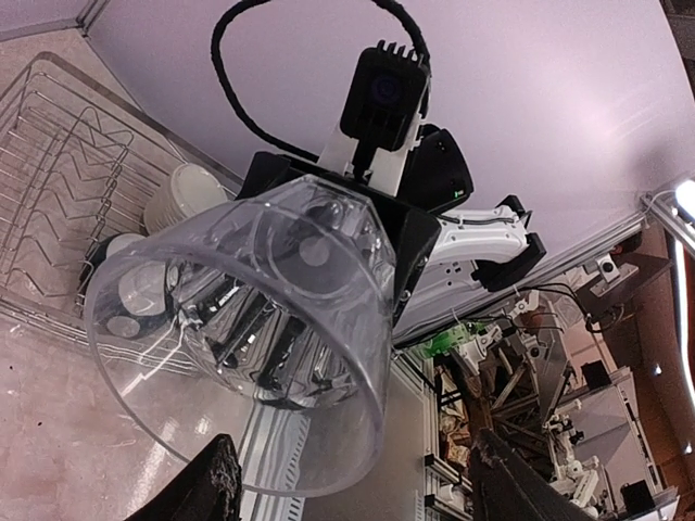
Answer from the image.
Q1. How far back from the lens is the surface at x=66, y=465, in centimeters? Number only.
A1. 26.7

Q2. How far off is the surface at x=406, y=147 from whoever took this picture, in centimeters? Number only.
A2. 19.8

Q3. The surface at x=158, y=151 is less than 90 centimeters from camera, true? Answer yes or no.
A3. Yes.

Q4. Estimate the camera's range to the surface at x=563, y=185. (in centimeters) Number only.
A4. 66.5

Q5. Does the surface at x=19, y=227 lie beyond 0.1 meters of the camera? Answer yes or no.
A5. Yes.

